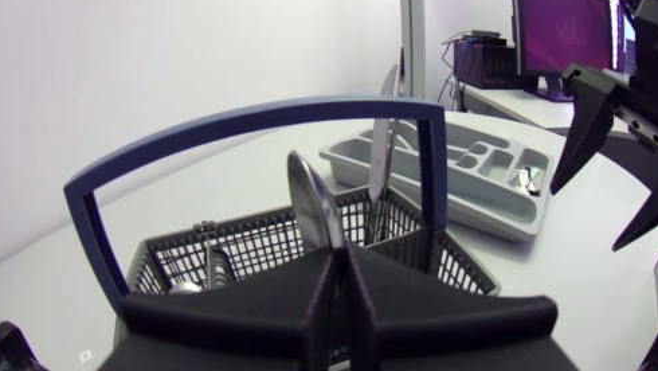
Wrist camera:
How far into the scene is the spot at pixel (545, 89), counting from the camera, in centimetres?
110 cm

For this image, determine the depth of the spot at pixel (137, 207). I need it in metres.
0.50 m

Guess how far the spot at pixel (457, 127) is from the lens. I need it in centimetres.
59 cm

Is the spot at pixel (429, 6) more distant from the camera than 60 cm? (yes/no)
yes

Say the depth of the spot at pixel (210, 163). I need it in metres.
0.66 m

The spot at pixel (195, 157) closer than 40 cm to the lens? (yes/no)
no

